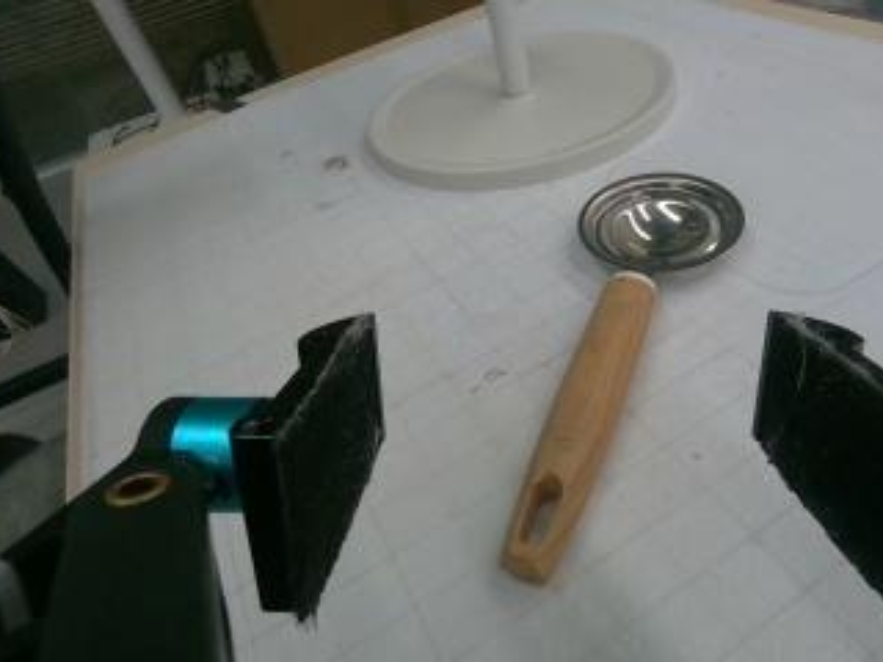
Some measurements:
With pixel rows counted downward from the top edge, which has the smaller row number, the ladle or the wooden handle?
The ladle.
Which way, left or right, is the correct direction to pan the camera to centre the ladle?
Right.
